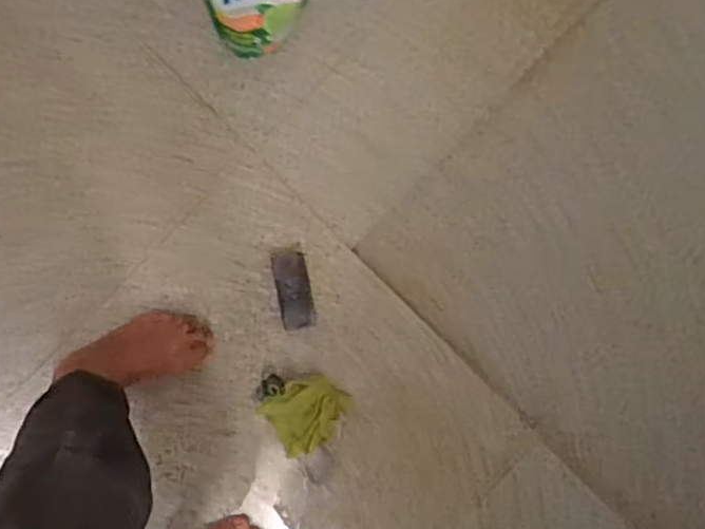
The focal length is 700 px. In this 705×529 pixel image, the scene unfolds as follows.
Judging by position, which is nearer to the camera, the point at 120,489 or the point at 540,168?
the point at 120,489

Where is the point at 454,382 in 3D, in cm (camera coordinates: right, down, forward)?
(14.4, 17.2, 101.7)

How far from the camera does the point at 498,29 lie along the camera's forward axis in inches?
40.38

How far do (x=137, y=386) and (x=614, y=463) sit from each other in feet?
2.351

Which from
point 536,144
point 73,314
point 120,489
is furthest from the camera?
point 536,144

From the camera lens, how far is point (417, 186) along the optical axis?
3.389ft

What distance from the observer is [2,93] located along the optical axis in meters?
0.927

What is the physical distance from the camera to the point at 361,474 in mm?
1013

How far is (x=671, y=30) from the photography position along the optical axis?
1.083 metres

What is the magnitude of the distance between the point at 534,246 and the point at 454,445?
31.9 centimetres

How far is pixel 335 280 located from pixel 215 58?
355 mm

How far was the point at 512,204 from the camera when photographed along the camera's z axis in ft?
3.515

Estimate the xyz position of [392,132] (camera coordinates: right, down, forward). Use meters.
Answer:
(0.053, -0.187, 1.013)

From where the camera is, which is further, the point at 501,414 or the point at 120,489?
the point at 501,414

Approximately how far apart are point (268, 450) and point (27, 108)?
588 mm

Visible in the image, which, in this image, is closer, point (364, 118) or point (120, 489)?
point (120, 489)

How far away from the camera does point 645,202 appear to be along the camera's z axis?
3.540 feet

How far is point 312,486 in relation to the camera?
100.6cm

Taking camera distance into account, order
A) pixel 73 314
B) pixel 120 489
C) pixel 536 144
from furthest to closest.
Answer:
pixel 536 144 > pixel 73 314 > pixel 120 489

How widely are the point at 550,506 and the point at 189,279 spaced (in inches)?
24.97

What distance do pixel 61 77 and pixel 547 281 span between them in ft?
2.482

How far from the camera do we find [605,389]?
106.0 cm

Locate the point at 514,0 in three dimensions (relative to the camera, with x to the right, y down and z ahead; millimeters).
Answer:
(224, -371, 1022)
